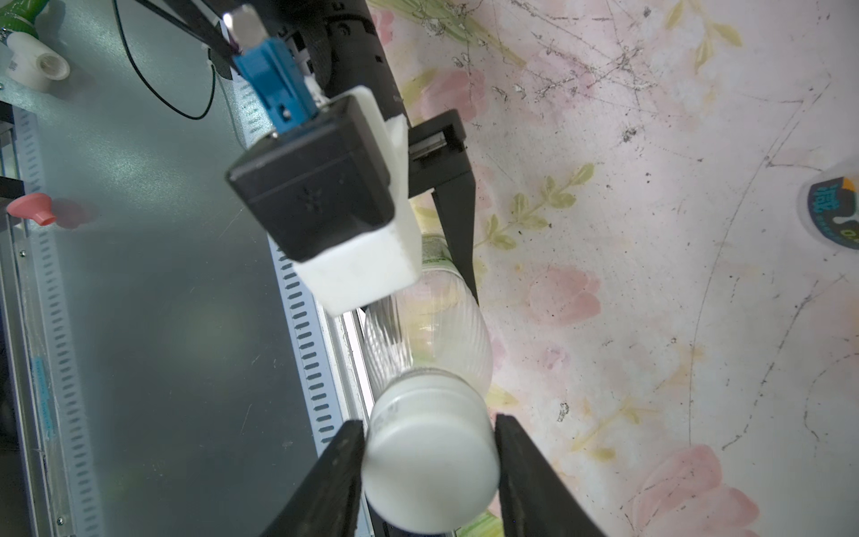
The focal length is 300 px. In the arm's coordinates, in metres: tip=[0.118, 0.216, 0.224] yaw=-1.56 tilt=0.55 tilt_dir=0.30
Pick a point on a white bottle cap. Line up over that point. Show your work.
White bottle cap: at (429, 465)
Where the gripper would land: (463, 328)
Gap right in the image: about 0.003 m
Gap up in the image: about -0.001 m
Image right, in the arm's axes = (cos(yaw), sin(yaw)) = (cos(-1.56), sin(-1.56)) = (0.011, -1.000)
Image up, in the arm's axes = (-sin(yaw), cos(yaw)) = (1.000, 0.011)
Move = gap right * image right + gap up * image up = 0.003 * (0.011, -1.000) + (-0.001) * (1.000, 0.011) = (-0.001, -0.003) m
New position = tip + move = (0.118, 0.216) + (-0.001, -0.003) = (0.117, 0.213) m
Length of the move = sqrt((-0.001)^2 + (-0.003)^2) = 0.003 m
Lined up before the move (within 0.02 m)? 0.003 < 0.02, so yes
